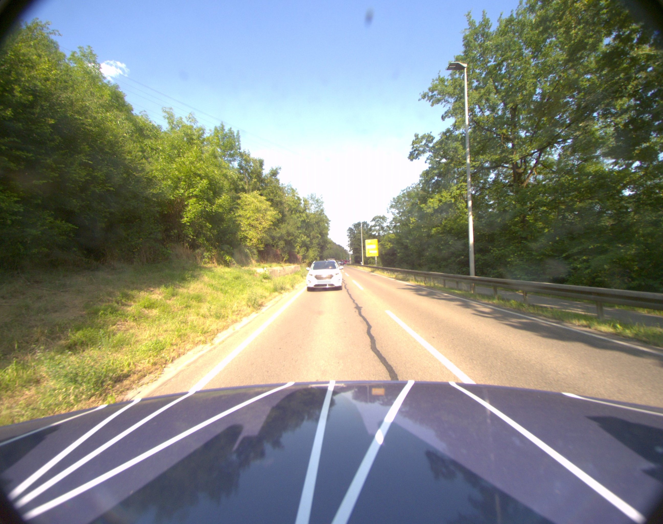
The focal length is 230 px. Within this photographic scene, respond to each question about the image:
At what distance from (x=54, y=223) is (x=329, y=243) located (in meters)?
48.0

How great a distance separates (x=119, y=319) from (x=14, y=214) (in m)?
3.16

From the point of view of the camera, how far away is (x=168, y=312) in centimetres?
651

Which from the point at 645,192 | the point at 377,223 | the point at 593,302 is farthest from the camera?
the point at 377,223

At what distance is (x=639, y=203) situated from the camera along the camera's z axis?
1431 centimetres

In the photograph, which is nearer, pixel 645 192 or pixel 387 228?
pixel 645 192

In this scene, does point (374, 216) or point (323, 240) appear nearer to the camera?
point (323, 240)

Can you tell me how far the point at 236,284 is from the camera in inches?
470

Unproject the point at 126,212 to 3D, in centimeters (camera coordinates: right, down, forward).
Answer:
(-776, -196, 877)

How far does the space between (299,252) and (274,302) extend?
32.4m

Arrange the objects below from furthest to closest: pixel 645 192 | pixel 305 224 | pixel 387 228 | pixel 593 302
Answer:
pixel 387 228 > pixel 305 224 > pixel 645 192 > pixel 593 302

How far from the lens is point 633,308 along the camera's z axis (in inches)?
182

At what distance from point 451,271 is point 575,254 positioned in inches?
351

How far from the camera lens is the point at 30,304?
177 inches

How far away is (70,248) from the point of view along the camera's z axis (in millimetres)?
8798

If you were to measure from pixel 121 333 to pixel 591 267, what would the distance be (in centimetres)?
1489

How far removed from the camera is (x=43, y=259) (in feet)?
20.0

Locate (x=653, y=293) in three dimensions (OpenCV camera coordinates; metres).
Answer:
(9.73, 0.86, 7.05)

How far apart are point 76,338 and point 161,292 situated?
327 cm

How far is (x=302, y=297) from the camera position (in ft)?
36.9

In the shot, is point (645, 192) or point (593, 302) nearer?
point (593, 302)

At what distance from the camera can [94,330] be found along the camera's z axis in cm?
465

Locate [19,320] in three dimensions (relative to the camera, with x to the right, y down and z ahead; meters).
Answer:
(-5.39, 0.95, 4.00)
